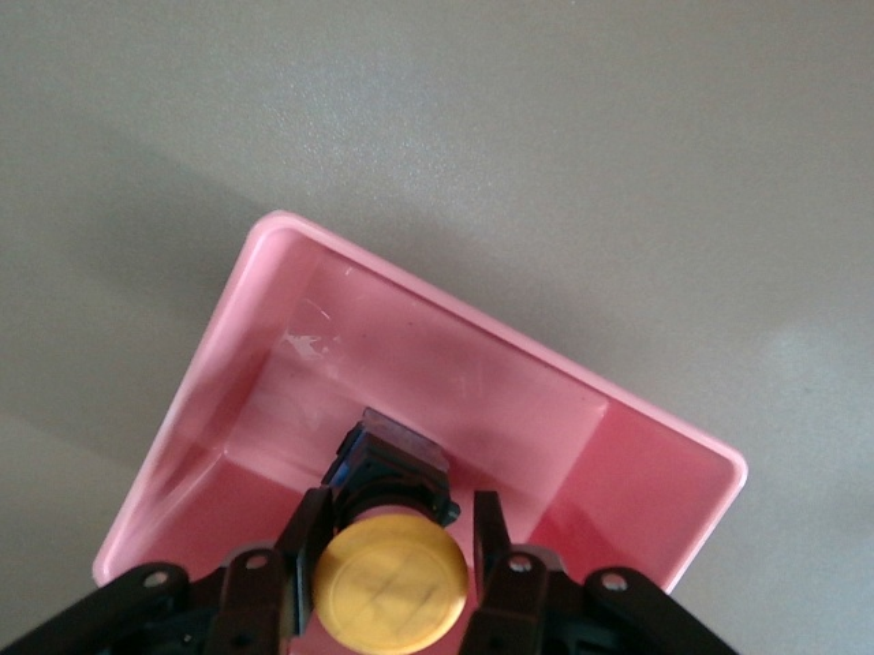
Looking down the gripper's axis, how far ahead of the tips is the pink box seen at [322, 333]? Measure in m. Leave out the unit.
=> 0.037
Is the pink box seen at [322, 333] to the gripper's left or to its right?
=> left
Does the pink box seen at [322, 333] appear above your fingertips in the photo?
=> yes
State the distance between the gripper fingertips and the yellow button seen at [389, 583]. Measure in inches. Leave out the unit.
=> 1.4
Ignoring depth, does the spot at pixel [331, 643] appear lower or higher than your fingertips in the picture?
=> lower
